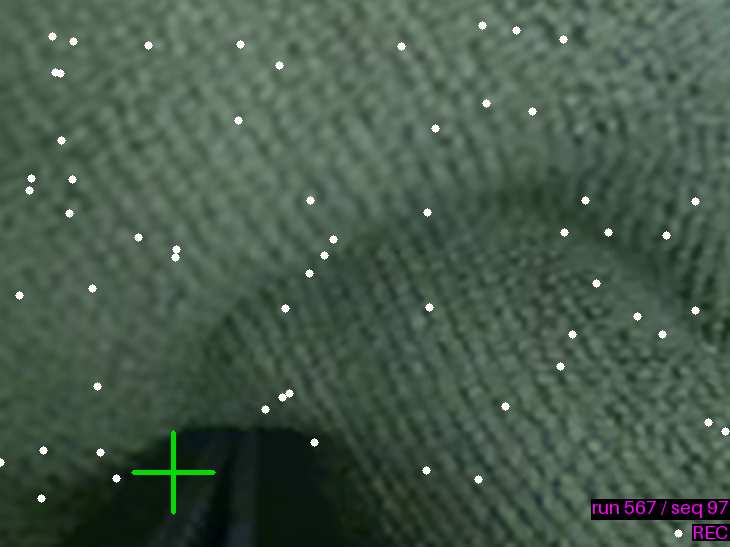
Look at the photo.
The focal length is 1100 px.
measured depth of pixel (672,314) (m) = 0.114
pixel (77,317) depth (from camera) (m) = 0.098
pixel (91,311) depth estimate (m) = 0.098
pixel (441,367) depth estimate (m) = 0.108
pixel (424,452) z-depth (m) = 0.110
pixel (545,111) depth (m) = 0.103
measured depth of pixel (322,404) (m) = 0.112
